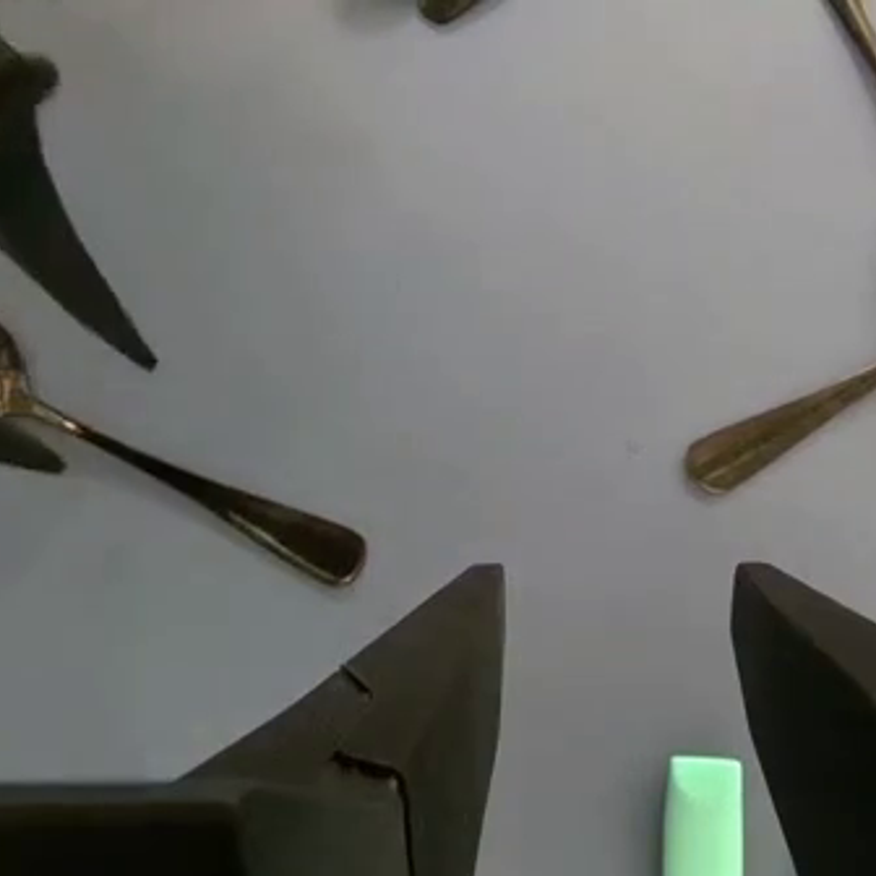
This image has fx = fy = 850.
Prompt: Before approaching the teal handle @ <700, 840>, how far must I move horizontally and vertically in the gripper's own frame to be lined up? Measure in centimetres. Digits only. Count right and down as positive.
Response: 2.4, 10.6

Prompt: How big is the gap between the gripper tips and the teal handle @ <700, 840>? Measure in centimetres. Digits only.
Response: 12.9

